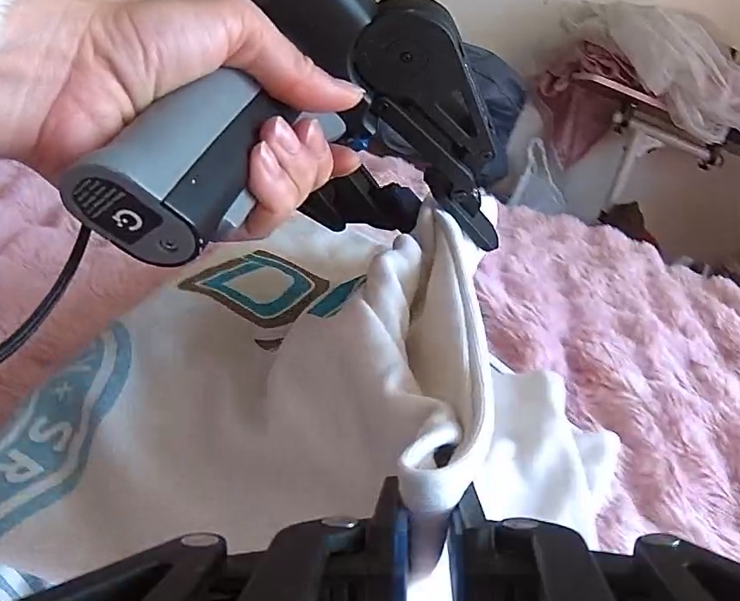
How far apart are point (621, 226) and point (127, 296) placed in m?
1.28

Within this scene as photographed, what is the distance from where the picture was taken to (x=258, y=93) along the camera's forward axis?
217 mm

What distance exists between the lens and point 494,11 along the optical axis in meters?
1.58

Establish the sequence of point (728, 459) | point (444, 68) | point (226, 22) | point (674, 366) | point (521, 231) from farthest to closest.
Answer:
point (521, 231) → point (674, 366) → point (728, 459) → point (444, 68) → point (226, 22)

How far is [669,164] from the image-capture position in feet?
5.01

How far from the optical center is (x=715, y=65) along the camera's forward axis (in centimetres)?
113.5

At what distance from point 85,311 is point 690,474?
1.332 feet

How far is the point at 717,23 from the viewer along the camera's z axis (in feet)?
4.67

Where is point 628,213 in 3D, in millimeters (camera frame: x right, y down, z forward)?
(607, -213, 1424)

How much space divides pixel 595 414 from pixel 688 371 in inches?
6.30

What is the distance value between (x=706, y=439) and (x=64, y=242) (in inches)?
19.70

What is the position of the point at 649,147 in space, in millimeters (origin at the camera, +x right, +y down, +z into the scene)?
(672, -384, 1430)

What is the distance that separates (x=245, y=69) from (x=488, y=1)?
1587 mm

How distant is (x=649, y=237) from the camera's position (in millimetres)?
1512

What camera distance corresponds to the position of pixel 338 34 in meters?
0.23

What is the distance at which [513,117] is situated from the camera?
1.53 m

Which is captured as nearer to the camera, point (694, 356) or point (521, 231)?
point (694, 356)

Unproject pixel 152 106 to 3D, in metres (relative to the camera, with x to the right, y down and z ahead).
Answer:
(-0.071, -0.063, 0.194)

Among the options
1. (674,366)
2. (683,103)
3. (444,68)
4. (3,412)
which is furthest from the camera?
(683,103)

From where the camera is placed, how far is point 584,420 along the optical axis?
41.0 centimetres

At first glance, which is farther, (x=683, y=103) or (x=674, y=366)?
(x=683, y=103)

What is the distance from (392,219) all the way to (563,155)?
1445mm

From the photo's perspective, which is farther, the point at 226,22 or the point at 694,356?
the point at 694,356
